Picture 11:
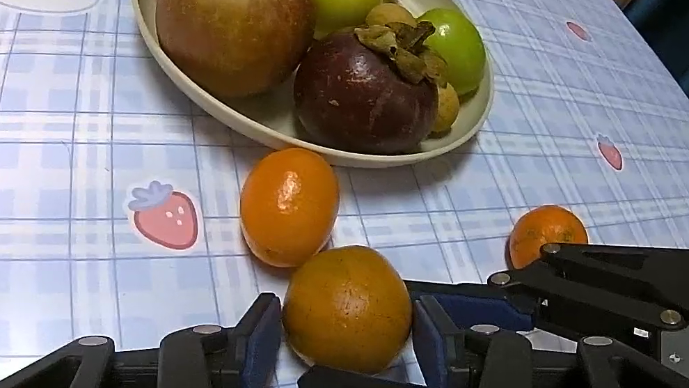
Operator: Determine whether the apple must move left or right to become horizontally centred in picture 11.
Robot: Right.
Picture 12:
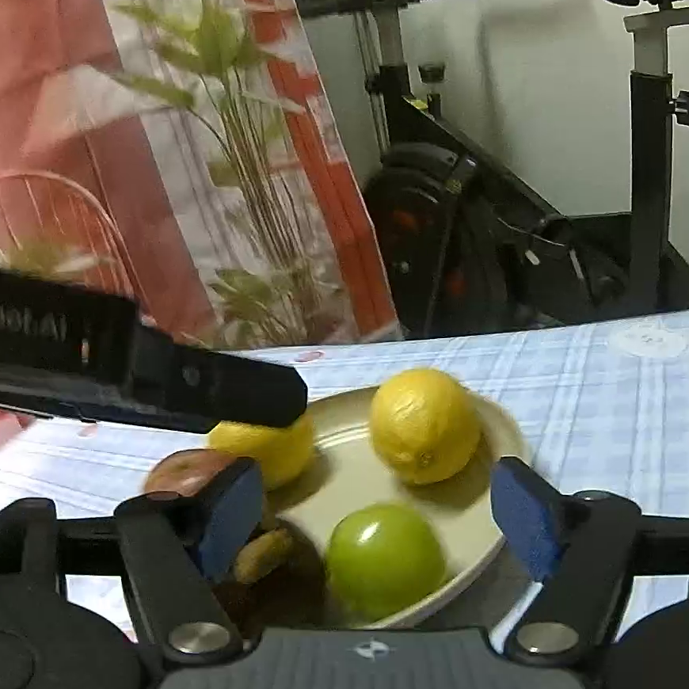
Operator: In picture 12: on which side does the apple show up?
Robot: Left.
